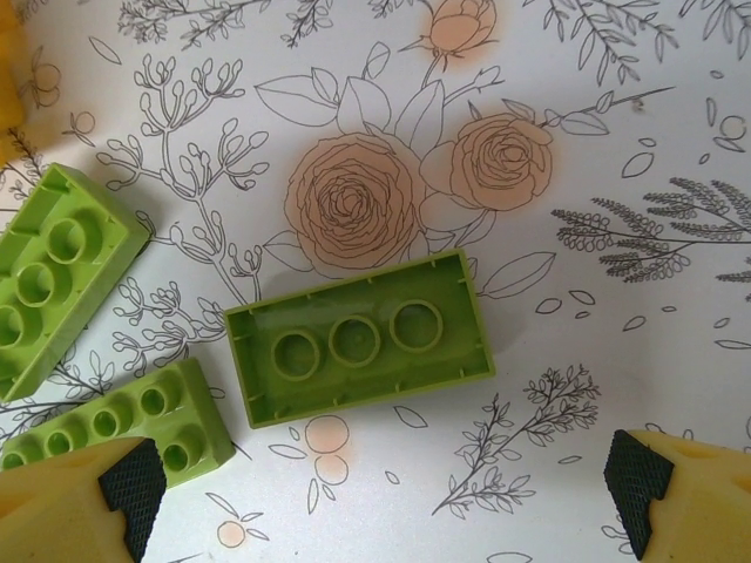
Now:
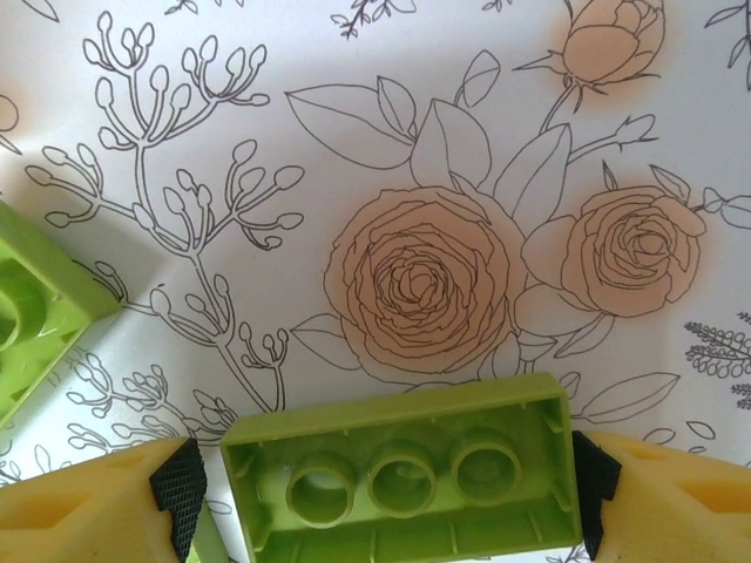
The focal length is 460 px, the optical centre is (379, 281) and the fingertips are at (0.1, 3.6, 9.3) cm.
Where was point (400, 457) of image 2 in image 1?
[351, 316]
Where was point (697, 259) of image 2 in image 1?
[550, 161]
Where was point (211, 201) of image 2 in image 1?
[209, 161]
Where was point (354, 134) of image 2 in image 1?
[299, 106]
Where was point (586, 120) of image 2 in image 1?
[452, 75]
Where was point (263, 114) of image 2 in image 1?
[241, 101]
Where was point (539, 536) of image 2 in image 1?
[461, 374]
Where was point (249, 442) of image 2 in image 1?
[242, 311]
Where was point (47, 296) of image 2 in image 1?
[103, 223]
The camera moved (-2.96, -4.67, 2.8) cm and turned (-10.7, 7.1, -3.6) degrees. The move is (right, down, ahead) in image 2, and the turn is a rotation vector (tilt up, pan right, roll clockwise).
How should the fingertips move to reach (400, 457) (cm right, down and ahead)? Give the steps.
Match in image 1: (351, 316)
Lens distortion: small
Corrected for the turn = (351, 316) rotated by (10.7, -7.1, 3.6) degrees = (293, 226)
Shift in y = 226 - 457 = -231 px
Pixels from centre = 226 - 281 = -55 px
Depth = (focal length * move down - pixels from centre * move ahead) / shift = (460 * (-4.67) - (-55) * 2.8) / (-231) = (-2148.2 - (-154)) / (-231) = -1994.2 / (-231) = 8.6 cm
Right of the camera = (x - centre x) * depth / focal length = (400 - 379) * 8.6 / 460 = 0.4 cm
Down from the camera = (y - centre y) * depth / focal length = (457 - 281) * 8.6 / 460 = 3.3 cm
From the fingertips = (right, down, depth) - fingertips = (0.4, 3.3, 8.6) - (0.1, 3.6, 9.3) = (0.3, -0.3, -0.7) cm
Would closing now pinch that exact spot? yes
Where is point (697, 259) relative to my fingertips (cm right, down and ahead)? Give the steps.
Match in image 1: (550, 161)
Lens distortion: small
Corrected for the turn = (550, 161) rotated by (10.7, -7.1, 3.6) degrees = (507, 80)
Shift in x = 507 - 697 = -190 px
Pixels from centre = 507 - 379 = 128 px
Depth = (focal length * move right - pixels from centre * move ahead) / shift = (460 * (-2.96) - 128 * 2.8) / (-190) = (-1361.6 - 358.4) / (-190) = -1720 / (-190) = 9.1 cm
Right of the camera = (x - centre x) * depth / focal length = (697 - 379) * 9.1 / 460 = 6.3 cm
Down from the camera = (y - centre y) * depth / focal length = (259 - 281) * 9.1 / 460 = -0.4 cm
From the fingertips = (right, down, depth) - fingertips = (6.3, -0.4, 9.1) - (0.1, 3.6, 9.3) = (6.2, -4.0, -0.2) cm
Would closing now pinch that exact spot? no
